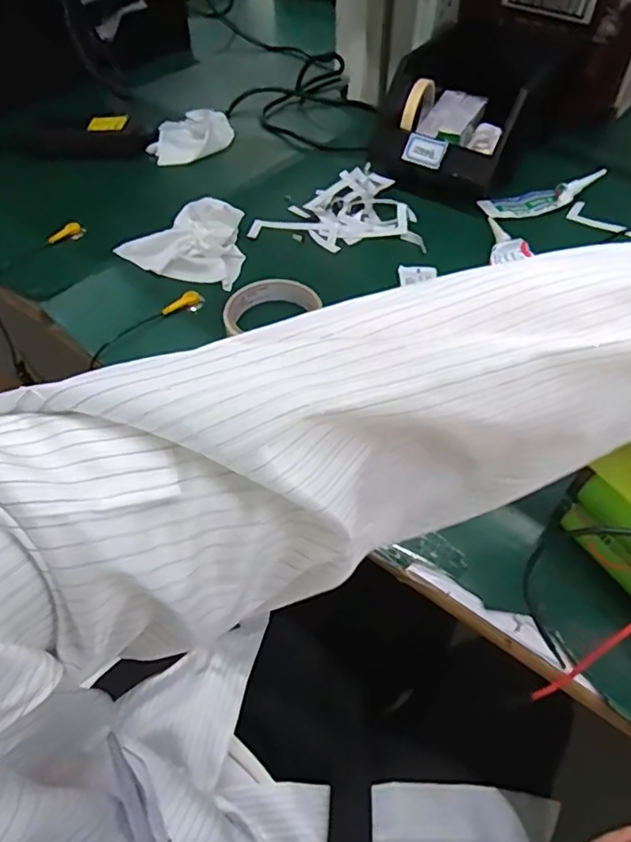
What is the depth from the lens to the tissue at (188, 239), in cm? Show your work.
Opposite edges: (113, 252), (242, 253)
Actual size across the line of sight ≈ 14.1 cm
Size in pixels = sqrt((242 - 113)^2 + (253 - 252)^2) = 129 px
Focal length ≈ 580 px
Distance = focal length * actual size / size in pixels = 580 * 14.1 / 129 = 63.4 cm
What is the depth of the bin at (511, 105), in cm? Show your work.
Opposite edges: (500, 26), (426, 196)
Actual size across the line of sight ≈ 22.9 cm
Size in pixels = sqrt((500 - 426)^2 + (196 - 26)^2) = 185 px
Distance = focal length * actual size / size in pixels = 580 * 22.9 / 185 = 71.8 cm
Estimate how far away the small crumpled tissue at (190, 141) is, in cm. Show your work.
Opposite edges: (148, 154), (229, 121)
Actual size across the line of sight ≈ 12.3 cm
Size in pixels = sqrt((229 - 148)^2 + (154 - 121)^2) = 87 px
Distance = focal length * actual size / size in pixels = 580 * 12.3 / 87 = 82.0 cm
